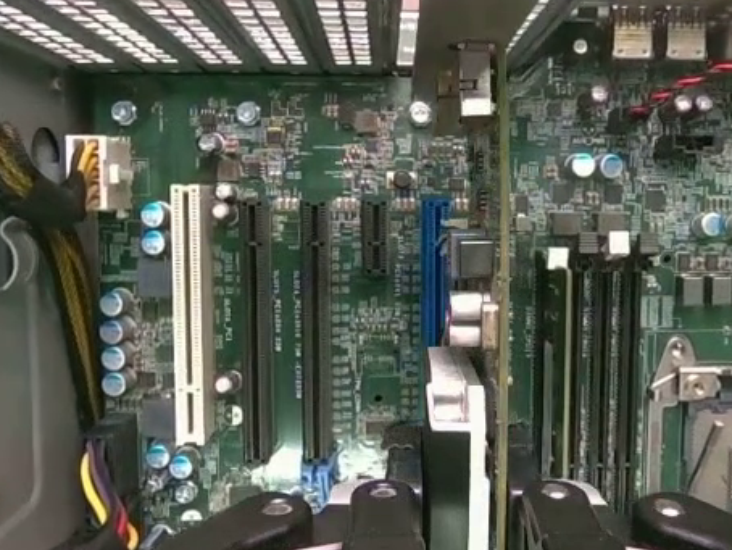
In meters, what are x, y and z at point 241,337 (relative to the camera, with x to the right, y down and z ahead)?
(-0.043, 0.022, 0.224)

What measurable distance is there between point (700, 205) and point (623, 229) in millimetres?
31

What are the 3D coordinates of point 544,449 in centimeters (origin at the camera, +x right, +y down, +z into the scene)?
(6.2, 6.1, 21.8)

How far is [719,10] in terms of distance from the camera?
18.8 centimetres

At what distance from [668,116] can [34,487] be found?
0.772ft

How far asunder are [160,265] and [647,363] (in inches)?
6.80

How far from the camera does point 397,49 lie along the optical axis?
18.2 centimetres

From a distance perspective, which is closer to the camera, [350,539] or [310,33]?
[350,539]

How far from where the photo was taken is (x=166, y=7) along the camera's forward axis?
0.148 metres

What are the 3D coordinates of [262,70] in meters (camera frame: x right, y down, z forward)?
(-0.034, -0.068, 0.210)

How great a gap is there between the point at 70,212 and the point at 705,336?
0.207m

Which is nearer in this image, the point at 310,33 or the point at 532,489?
the point at 532,489

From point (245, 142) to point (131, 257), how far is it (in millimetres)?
55

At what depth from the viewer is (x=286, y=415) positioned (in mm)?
225

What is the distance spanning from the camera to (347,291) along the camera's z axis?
0.725ft

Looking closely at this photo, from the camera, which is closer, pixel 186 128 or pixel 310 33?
pixel 310 33

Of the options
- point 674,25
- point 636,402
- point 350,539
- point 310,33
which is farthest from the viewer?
point 636,402

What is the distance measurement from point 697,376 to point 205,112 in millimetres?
192

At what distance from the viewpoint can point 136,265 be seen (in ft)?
0.730

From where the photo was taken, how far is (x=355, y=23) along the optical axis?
0.156 m

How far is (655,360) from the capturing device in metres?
0.220

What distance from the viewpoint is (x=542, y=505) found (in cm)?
10.3

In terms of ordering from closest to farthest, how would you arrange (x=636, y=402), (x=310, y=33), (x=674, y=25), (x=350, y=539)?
(x=350, y=539), (x=310, y=33), (x=674, y=25), (x=636, y=402)
